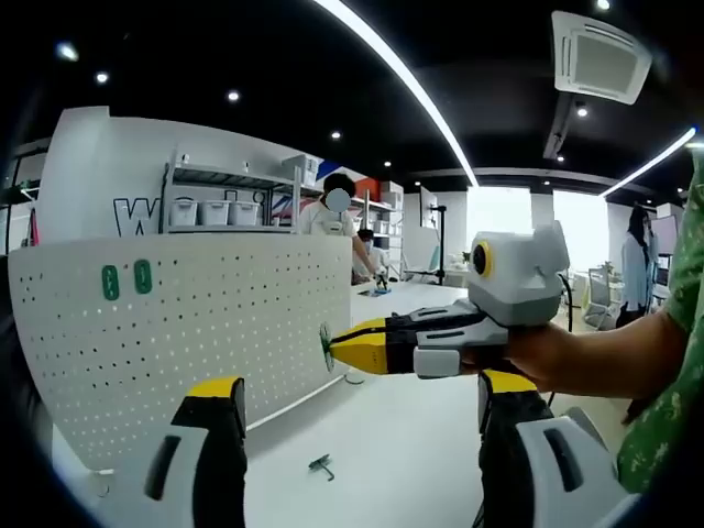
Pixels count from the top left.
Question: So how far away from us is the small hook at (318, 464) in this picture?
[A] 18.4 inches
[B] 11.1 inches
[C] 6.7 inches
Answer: B

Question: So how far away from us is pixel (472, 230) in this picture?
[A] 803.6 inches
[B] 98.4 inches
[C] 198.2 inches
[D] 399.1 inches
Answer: C

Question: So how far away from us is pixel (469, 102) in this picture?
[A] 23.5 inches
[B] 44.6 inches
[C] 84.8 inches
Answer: C

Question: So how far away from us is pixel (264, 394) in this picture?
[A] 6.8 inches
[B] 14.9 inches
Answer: B

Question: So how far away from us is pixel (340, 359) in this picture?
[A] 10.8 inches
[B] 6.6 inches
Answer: B

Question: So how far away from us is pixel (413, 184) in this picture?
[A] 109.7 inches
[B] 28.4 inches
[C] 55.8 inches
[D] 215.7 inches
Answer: D

